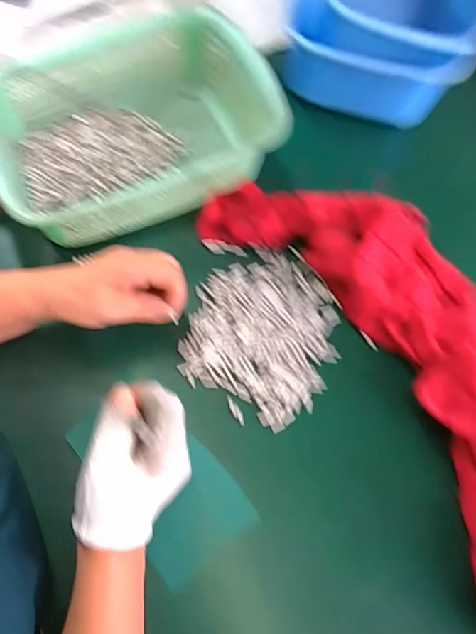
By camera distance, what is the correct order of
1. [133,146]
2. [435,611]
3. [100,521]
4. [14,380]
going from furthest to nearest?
[133,146] → [14,380] → [435,611] → [100,521]

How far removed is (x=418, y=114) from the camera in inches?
23.58

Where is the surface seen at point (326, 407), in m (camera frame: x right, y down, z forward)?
(0.081, 0.098, 0.404)

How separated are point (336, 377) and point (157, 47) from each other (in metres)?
0.427

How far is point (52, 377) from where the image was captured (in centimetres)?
38.7

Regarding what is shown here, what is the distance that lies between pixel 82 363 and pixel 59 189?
199mm

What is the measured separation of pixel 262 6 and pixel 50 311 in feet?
1.905

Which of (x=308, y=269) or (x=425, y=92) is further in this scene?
(x=425, y=92)

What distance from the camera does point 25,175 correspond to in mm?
486

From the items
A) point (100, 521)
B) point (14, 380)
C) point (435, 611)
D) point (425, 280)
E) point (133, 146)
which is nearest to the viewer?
point (100, 521)

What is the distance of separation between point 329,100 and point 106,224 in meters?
0.331

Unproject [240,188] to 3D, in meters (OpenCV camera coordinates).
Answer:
(-0.005, -0.125, 0.497)

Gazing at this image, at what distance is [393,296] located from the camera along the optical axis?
0.441 meters

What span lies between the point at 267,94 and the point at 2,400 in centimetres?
40.9

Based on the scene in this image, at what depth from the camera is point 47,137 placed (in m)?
0.519

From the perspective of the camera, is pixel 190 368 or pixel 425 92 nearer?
pixel 190 368

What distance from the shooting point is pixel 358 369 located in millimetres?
433

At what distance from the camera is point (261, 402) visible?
0.399 meters

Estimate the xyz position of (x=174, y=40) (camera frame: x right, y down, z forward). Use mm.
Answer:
(-82, -294, 541)

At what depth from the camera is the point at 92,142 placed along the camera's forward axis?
0.505m

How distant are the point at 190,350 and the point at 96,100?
341 millimetres

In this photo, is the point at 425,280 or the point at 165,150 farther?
the point at 165,150

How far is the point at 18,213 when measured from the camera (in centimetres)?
38.7
